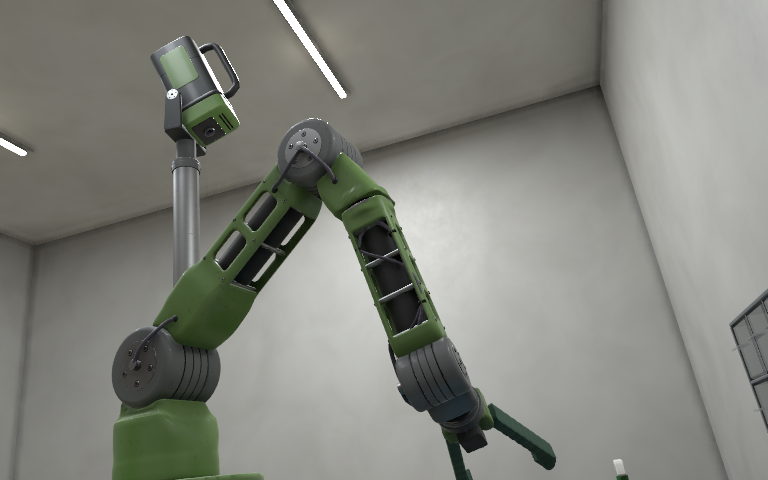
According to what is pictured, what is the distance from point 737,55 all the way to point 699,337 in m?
1.150

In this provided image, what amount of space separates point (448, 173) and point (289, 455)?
4.735 feet

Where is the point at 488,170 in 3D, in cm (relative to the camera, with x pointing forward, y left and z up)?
(271.6, -47.7, 31.7)

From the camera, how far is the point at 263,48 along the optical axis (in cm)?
218.7

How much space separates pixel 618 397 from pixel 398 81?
1518 mm

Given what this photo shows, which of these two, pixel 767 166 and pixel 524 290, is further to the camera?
pixel 524 290

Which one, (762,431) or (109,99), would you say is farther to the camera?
(109,99)

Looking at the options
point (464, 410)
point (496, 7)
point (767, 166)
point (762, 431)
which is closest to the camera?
point (464, 410)

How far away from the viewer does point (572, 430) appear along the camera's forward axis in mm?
2259

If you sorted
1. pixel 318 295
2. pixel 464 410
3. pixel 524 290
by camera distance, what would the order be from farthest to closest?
pixel 318 295 > pixel 524 290 > pixel 464 410

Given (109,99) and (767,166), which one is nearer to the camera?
(767,166)

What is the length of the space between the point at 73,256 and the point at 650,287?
2952 millimetres

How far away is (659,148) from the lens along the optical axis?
1.890 m

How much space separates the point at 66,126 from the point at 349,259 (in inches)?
52.01

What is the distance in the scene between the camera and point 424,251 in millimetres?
2683

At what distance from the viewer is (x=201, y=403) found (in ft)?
3.144

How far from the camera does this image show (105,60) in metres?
2.137

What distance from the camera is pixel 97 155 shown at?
8.795 ft

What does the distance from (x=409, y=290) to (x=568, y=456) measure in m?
1.757

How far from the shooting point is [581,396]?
228.8 cm

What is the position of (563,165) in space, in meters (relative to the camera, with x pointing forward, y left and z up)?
(2.613, -0.789, 0.327)

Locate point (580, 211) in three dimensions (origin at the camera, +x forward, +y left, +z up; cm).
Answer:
(252.4, -83.4, 12.1)

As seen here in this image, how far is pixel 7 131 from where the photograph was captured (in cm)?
243.7
